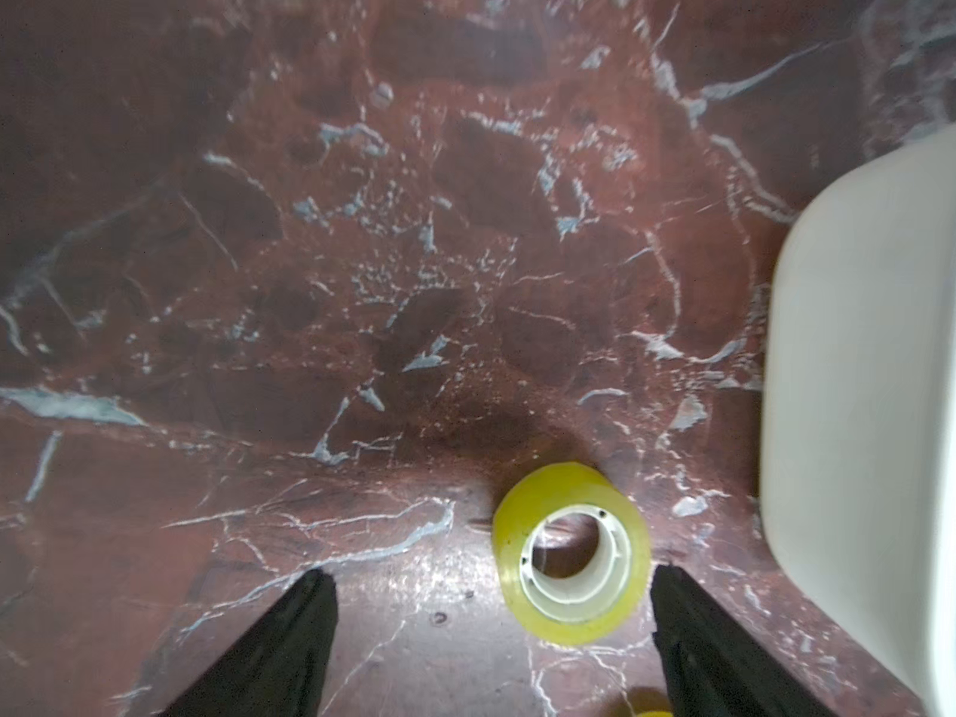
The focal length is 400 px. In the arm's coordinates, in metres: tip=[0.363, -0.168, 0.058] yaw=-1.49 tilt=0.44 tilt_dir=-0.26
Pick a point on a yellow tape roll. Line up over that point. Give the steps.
Yellow tape roll: at (571, 610)
Going straight down, the gripper lands at: (473, 510)
Error right in the image: about 0.028 m
Error up in the image: about -0.024 m
Image right, in the arm's axes = (cos(yaw), sin(yaw)) = (cos(-1.49), sin(-1.49)) = (0.081, -0.997)
Image up, in the arm's axes = (-sin(yaw), cos(yaw)) = (0.997, 0.081)
Move = error right * image right + error up * image up = 0.028 * (0.081, -0.997) + (-0.024) * (0.997, 0.081) = (-0.022, -0.030) m
New position = tip + move = (0.363, -0.168) + (-0.022, -0.030) = (0.341, -0.198) m
Distance to move = sqrt((-0.022)^2 + (-0.030)^2) = 0.037 m
Lined up before the move (within 0.02 m)? 0.037 >= 0.02, so no
